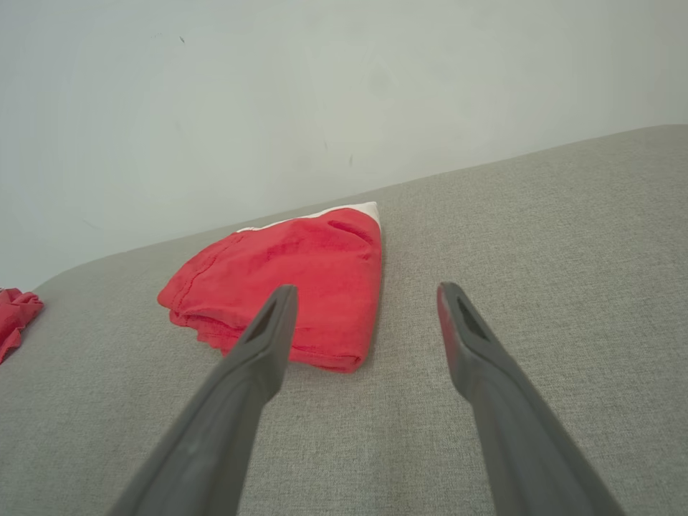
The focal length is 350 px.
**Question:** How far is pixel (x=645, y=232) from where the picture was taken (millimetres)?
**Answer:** 236 millimetres.

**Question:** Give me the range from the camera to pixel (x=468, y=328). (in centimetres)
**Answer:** 8.5 centimetres.

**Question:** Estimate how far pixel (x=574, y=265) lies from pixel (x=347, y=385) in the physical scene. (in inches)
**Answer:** 7.1 inches.

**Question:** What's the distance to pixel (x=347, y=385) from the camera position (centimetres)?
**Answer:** 22.3 centimetres.

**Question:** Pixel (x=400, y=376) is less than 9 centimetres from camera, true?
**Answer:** No.

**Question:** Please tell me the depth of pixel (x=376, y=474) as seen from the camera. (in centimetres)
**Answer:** 17.7 centimetres.

